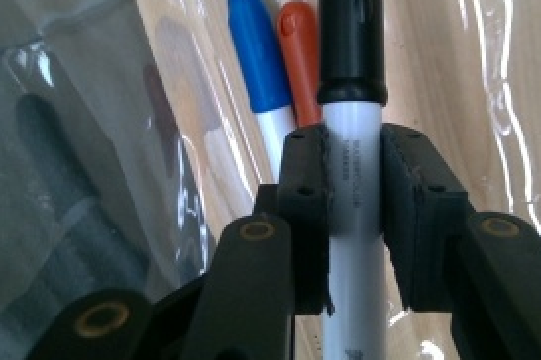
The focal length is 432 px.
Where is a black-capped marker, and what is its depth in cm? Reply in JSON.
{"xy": [351, 20], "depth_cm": 9.8}
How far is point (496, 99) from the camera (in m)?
0.15
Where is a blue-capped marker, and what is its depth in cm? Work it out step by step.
Position in the image: (256, 60)
Endpoints: (247, 86), (285, 76)
Apparent size = √((285 - 247)² + (86 - 76)²) = 39 px
Actual size ≈ 1.5 cm
Distance = focal length × actual size / apparent size = 432 × 1.5 / 39 = 16.6 cm
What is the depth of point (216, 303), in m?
0.06
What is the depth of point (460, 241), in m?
0.07
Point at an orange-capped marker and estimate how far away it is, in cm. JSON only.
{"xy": [302, 44], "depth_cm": 15.4}
